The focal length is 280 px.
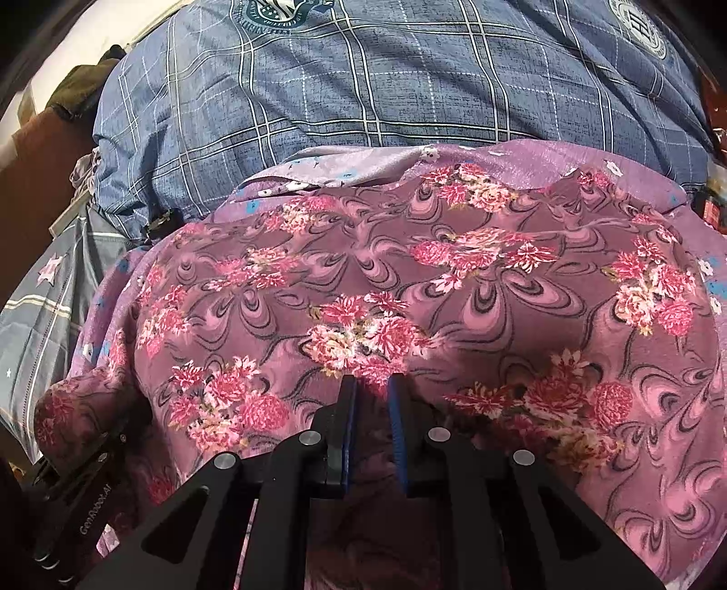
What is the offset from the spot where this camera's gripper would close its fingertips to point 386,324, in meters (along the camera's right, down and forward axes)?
(0.008, -0.030, 0.004)

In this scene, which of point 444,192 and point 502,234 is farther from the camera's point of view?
point 444,192

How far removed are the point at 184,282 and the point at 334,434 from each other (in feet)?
0.562

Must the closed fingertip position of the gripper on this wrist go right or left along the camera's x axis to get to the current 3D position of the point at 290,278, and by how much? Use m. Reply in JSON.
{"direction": "left", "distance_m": 0.047}

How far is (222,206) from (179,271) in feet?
0.642

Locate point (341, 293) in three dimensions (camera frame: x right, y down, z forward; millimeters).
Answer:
(-14, -9, 147)

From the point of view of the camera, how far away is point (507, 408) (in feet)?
0.289

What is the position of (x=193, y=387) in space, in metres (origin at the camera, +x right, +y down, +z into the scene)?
(-0.092, 0.040, 0.122)

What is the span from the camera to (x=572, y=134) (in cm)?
21.2

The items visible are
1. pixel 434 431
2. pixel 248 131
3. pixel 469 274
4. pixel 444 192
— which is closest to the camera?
pixel 434 431

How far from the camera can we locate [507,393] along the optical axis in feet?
0.298

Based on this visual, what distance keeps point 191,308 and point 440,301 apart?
0.504ft

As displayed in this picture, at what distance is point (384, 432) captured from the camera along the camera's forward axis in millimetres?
102

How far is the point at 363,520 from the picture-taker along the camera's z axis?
78 mm

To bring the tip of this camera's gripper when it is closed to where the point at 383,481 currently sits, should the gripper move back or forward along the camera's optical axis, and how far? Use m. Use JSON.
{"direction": "back", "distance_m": 0.041}

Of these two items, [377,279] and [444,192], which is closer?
[377,279]

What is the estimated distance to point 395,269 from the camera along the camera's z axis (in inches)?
6.05

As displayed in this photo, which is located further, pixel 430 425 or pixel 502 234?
pixel 502 234

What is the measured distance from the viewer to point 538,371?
0.293 ft

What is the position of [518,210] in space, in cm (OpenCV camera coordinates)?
(9.8, -6.6, 15.6)

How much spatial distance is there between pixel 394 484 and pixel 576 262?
0.123m

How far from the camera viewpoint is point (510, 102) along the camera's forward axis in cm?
21.4

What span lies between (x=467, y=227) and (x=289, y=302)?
120mm

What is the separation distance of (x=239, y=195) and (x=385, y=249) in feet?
0.880

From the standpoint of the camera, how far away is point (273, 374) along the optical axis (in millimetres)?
125

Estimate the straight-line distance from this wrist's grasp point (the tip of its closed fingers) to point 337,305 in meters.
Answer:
0.045

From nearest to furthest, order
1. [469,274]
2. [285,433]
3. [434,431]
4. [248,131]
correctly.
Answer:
1. [434,431]
2. [285,433]
3. [469,274]
4. [248,131]
